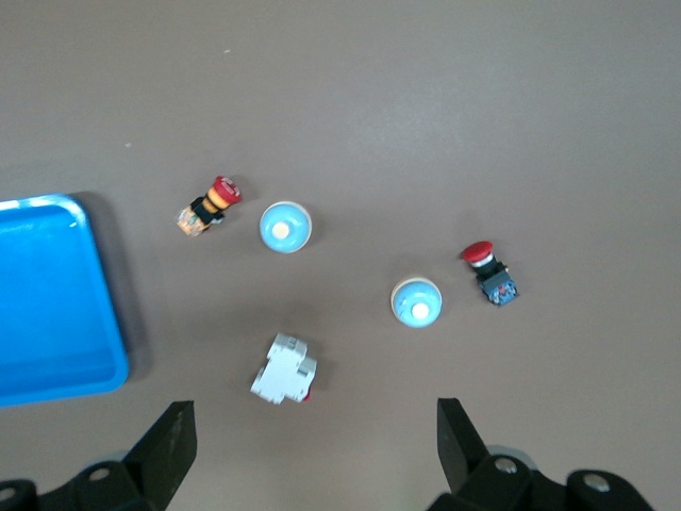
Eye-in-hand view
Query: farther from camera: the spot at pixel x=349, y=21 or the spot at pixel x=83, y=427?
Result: The spot at pixel x=83, y=427
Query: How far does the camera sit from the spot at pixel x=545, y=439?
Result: About 572 millimeters
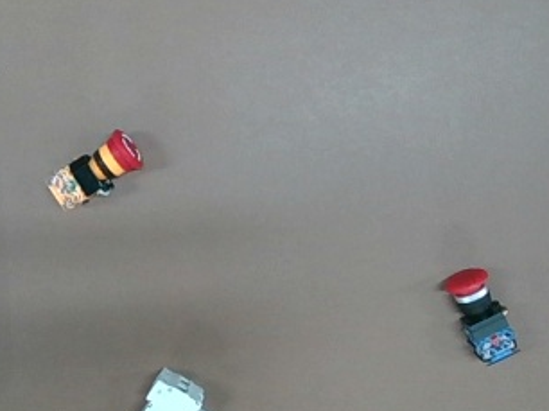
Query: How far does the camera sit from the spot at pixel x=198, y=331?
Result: About 624 millimeters
